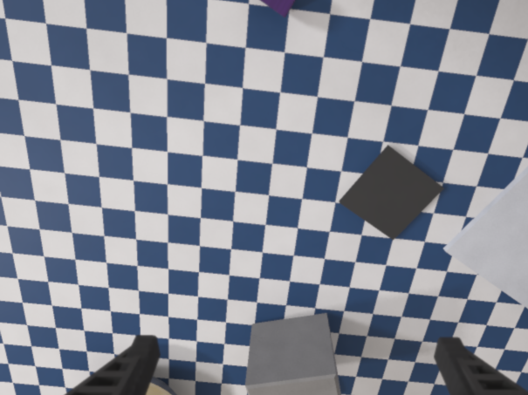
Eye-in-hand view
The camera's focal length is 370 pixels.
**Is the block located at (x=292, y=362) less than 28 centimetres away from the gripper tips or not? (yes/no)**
yes

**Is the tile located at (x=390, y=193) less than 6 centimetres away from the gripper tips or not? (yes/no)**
no

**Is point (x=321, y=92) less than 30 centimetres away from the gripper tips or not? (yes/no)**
yes

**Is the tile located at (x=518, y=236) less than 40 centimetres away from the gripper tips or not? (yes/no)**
yes

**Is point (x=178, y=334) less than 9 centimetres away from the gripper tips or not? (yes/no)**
no

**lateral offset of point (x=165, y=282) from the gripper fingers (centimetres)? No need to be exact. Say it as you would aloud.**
left nine centimetres

